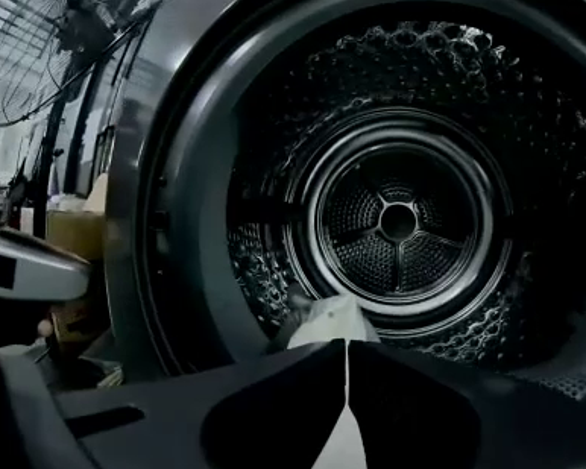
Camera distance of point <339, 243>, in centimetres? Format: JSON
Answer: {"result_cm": 60.1}
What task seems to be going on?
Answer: Loading or unloading a laundry machine
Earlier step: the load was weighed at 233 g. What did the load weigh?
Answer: The load weighed 233 g.
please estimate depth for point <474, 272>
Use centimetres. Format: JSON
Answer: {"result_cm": 44.6}
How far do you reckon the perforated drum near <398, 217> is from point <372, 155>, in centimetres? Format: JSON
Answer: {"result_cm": 17.6}
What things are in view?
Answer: A metal machine drum with a round back plate, a pale object in front of it, dark gripper parts, and some clutter at the left.
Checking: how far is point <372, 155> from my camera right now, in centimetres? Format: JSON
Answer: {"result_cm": 54.8}
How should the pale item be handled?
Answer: Grip it gently and keep it clear of the metal rim so it doesn't snag.
